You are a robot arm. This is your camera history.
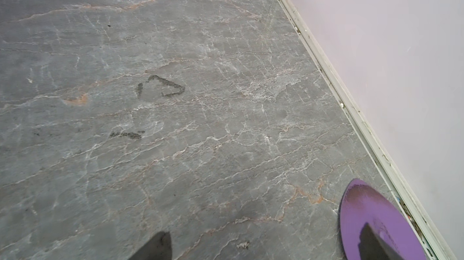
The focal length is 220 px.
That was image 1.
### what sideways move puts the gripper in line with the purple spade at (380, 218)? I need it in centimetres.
right: 11.3 centimetres

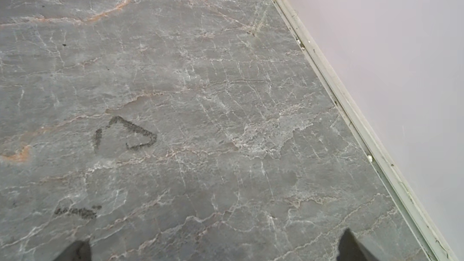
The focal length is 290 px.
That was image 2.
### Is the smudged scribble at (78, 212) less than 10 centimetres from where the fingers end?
no

